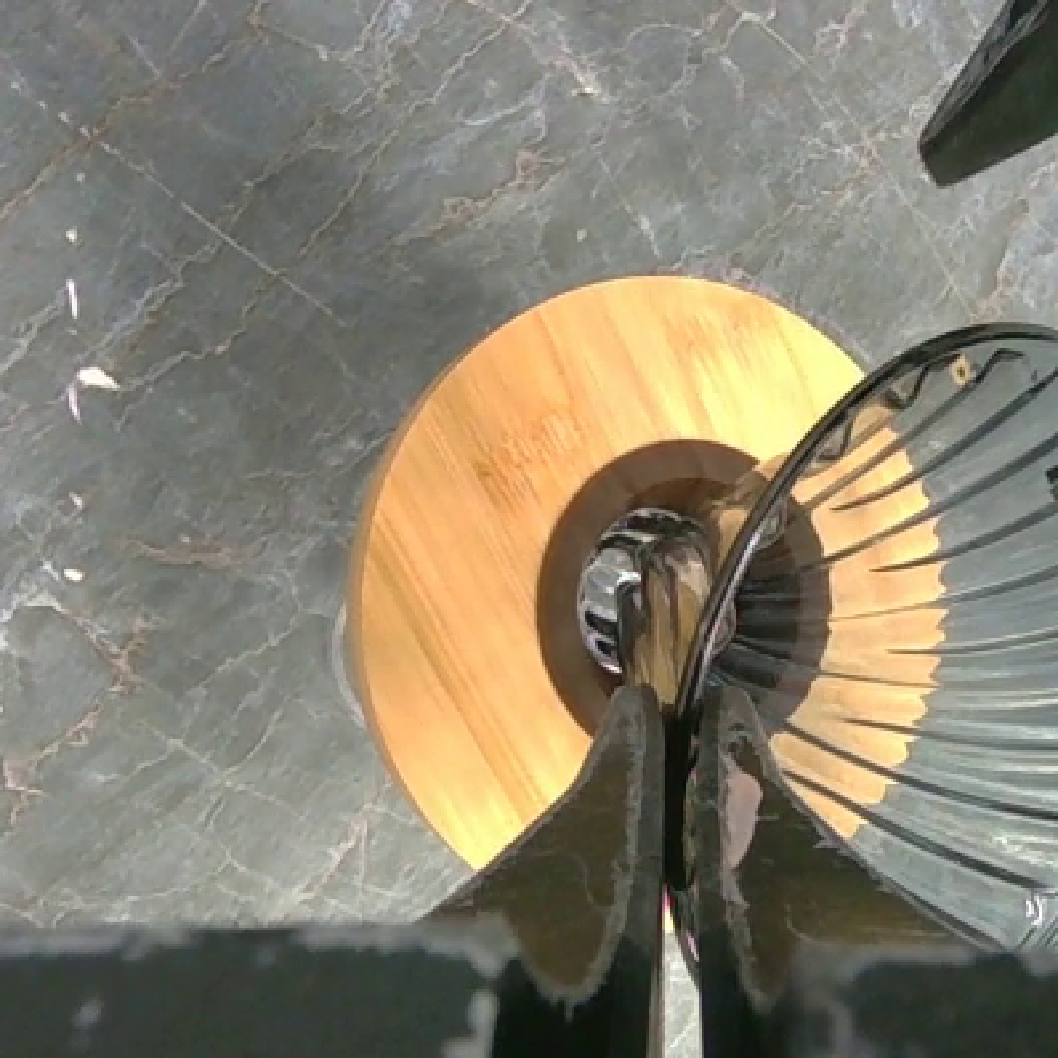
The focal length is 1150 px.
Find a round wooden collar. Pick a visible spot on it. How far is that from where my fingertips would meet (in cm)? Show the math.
Where the fingertips would meet: at (683, 713), depth: about 14.9 cm
Round wooden collar: at (652, 381), depth: about 20.7 cm
Ahead = object depth - fingertip depth = 20.7 - 14.9 = 5.8 cm
Right of the fingertips: about -0.6 cm
Down from the fingertips: about -5.2 cm
Distance = sqrt(ahead^2 + right^2 + down^2) = sqrt(5.8^2 + (-0.6)^2 + (-5.2)^2) = 7.8 cm
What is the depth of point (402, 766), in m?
0.19
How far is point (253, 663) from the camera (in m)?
0.26
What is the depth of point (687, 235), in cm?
31.8
